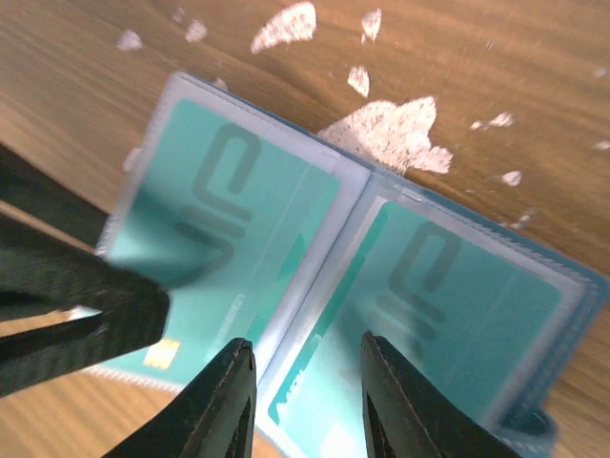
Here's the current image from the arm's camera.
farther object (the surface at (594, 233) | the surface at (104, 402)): surface at (104, 402)
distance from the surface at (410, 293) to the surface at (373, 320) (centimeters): 1.4
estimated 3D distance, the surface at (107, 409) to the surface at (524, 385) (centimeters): 16.5
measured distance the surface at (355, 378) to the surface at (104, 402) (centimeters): 12.2
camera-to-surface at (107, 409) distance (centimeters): 16.4
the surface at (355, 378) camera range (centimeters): 11.1
